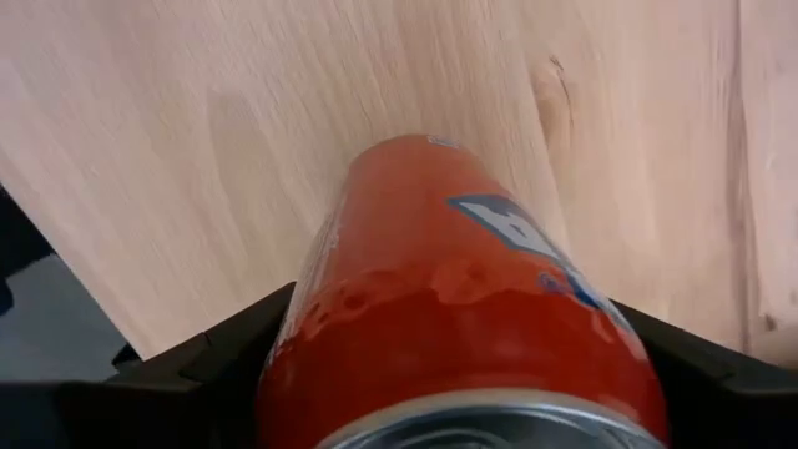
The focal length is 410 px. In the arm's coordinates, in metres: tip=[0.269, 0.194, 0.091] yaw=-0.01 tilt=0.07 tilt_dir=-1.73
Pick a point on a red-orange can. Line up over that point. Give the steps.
Red-orange can: at (461, 311)
Where the gripper would land: (424, 221)
Error right in the picture ~ 0.000 m
Error up in the picture ~ 0.028 m, after correcting for the viewing angle (in raw pixels, the point is below the landing spot)
Picture right, in the arm's axes = (cos(yaw), sin(yaw)) = (cos(-0.01), sin(-0.01)) = (1.000, -0.010)
Picture up, in the arm's axes = (-sin(yaw), cos(yaw)) = (0.010, 1.000)
Move = error right * picture right + error up * picture up = 0.000 * (1.000, -0.010) + 0.028 * (0.010, 1.000) = (0.000, 0.028) m
New position = tip + move = (0.269, 0.194) + (0.000, 0.028) = (0.269, 0.222) m
Length of the move = sqrt(0.000**2 + 0.028**2) = 0.028 m
Lined up before the move (within 0.02 m)? 0.028 >= 0.02, so no
